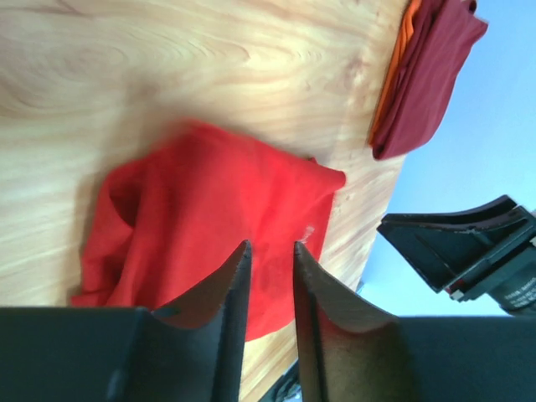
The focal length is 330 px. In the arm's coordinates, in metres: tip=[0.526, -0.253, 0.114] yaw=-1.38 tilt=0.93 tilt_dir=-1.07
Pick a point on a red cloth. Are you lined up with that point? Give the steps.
Red cloth: pixel (177, 208)
Spot straight below the gripper: (168, 191)
Gap right in the picture ~ 0.000 m
Gap up in the picture ~ -0.009 m
Picture right, in the arm's axes = (cos(yaw), sin(yaw)) = (cos(-1.38), sin(-1.38)) = (0.190, -0.982)
Picture up, in the arm's axes = (-sin(yaw), cos(yaw)) = (0.982, 0.190)
Move = gap right * picture right + gap up * picture up = 0.000 * (0.190, -0.982) + (-0.009) * (0.982, 0.190) = (-0.009, -0.002) m
New position = tip + move = (0.526, -0.253) + (-0.009, -0.002) = (0.517, -0.255) m
Length of the move = sqrt((-0.009)**2 + (-0.002)**2) = 0.009 m
Lined up (within 0.02 m)? 0.009 < 0.02, so yes
